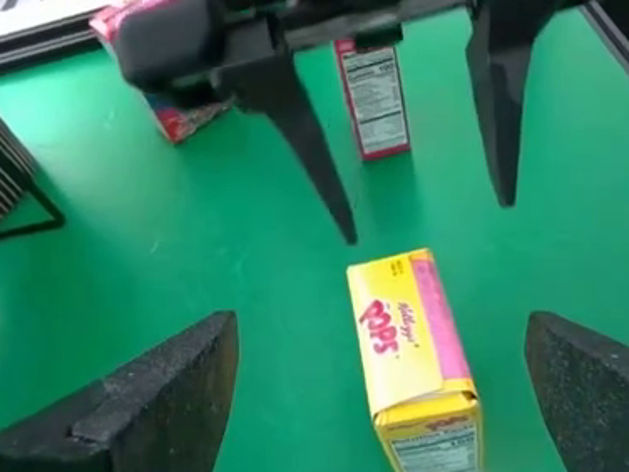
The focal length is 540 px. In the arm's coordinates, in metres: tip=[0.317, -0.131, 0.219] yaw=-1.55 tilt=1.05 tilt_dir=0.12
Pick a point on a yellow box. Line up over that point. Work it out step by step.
Yellow box: at (417, 374)
Where the gripper would land: below the image
Gap right in the image ~ 0.005 m
Gap up in the image ~ 0.036 m
Image right, in the arm's axes = (cos(yaw), sin(yaw)) = (cos(-1.55), sin(-1.55)) = (0.021, -1.000)
Image up, in the arm's axes = (-sin(yaw), cos(yaw)) = (1.000, 0.021)
Move = gap right * image right + gap up * image up = 0.005 * (0.021, -1.000) + 0.036 * (1.000, 0.021) = (0.036, -0.004) m
New position = tip + move = (0.317, -0.131) + (0.036, -0.004) = (0.353, -0.135) m
Distance to move = sqrt(0.036**2 + (-0.004)**2) = 0.036 m
Lined up already (within 0.02 m)? 0.036 >= 0.02, so no
